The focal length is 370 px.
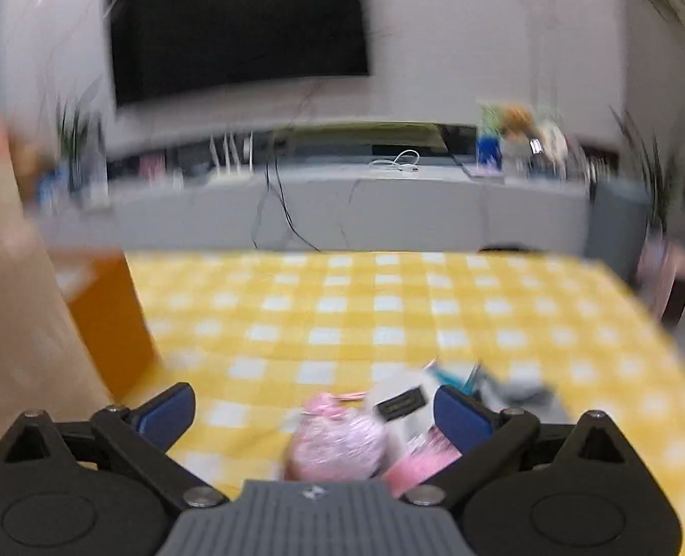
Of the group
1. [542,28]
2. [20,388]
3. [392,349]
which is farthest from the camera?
[542,28]

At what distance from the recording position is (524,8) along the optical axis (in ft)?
3.782

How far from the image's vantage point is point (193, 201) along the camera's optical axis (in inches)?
57.41

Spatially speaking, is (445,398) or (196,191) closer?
(445,398)

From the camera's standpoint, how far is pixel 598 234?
1.185 metres

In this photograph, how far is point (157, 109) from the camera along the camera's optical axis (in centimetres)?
152.6

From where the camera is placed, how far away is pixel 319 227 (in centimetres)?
145.4

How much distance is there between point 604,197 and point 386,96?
0.941m

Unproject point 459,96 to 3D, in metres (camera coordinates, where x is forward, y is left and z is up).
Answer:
(1.389, -0.491, 0.749)

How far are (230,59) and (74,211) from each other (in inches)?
42.21

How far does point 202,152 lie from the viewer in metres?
1.603

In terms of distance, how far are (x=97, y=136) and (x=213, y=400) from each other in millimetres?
1947

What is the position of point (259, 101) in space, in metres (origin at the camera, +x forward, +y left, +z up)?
(1.490, 0.345, 0.767)

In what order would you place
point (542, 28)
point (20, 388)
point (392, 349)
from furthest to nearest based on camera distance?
point (542, 28), point (392, 349), point (20, 388)

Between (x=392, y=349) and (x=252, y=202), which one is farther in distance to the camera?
(x=252, y=202)

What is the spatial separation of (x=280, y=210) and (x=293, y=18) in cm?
78.5

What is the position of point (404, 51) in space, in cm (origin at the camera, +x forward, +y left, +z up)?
(133.0, -26.2, 91.5)

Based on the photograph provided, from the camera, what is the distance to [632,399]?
9.27 inches

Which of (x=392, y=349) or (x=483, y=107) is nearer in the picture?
(x=392, y=349)

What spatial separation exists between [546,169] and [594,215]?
0.284m

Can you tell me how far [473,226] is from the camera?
1.372 m

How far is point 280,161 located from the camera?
1.592 m

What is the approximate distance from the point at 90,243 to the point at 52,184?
1.569ft
